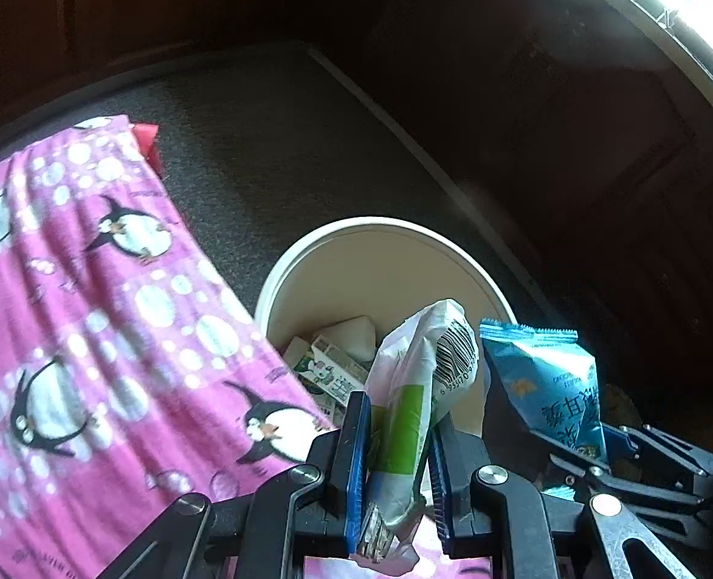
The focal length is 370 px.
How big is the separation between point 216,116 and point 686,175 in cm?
125.5

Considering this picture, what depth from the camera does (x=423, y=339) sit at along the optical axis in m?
0.100

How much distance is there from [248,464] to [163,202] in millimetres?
165

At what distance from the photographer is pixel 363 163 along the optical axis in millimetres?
1088

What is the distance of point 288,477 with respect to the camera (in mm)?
76

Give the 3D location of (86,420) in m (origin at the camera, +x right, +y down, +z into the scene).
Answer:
(-0.133, 0.059, 0.138)

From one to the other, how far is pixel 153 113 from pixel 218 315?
1.079 m

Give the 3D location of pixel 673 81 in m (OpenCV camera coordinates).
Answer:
(0.642, -0.464, 0.483)

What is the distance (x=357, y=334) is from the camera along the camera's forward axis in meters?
0.510

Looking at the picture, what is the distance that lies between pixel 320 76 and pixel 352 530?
4.790 feet

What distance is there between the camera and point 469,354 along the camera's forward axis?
0.333ft

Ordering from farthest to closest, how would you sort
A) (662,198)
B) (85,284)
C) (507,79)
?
(507,79) → (662,198) → (85,284)

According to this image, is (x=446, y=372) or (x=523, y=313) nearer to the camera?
(x=446, y=372)

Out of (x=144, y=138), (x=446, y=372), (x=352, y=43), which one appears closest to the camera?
(x=446, y=372)

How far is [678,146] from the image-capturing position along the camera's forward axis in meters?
0.551

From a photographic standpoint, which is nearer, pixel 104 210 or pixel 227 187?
pixel 104 210

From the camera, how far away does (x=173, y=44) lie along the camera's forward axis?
919 mm

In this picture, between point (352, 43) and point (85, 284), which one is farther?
point (352, 43)

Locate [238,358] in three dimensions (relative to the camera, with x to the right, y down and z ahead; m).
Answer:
(-0.060, 0.034, 0.182)

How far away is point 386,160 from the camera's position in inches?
44.33

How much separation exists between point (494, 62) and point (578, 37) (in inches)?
9.77

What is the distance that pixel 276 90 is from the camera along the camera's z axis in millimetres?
1137

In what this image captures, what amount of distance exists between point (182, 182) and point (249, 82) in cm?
50.4
